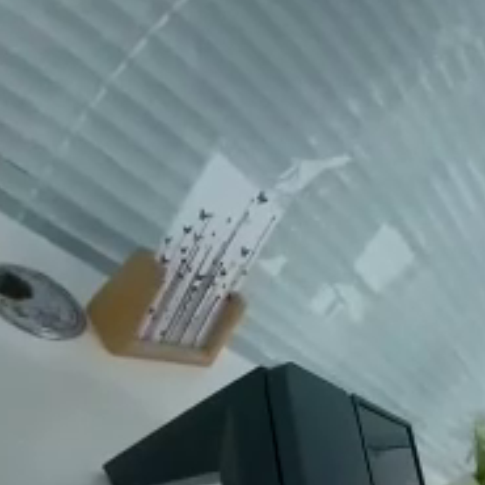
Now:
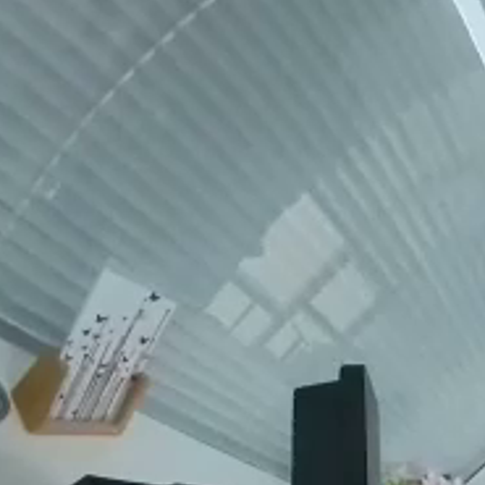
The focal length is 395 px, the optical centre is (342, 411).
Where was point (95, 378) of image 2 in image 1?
[190, 292]
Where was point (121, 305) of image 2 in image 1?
[227, 203]
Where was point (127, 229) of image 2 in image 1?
[223, 130]
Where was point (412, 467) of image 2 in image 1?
out of view
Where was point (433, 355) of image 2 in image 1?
out of view
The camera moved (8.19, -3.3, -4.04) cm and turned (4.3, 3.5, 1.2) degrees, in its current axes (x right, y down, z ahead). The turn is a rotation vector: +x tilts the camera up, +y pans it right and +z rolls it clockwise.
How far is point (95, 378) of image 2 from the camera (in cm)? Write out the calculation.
In image 1: (190, 292)
Lens distortion: too large to triangulate
Depth: about 29.8 cm
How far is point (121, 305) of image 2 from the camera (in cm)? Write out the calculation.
In image 1: (227, 203)
Lens distortion: too large to triangulate
Depth: about 28.1 cm
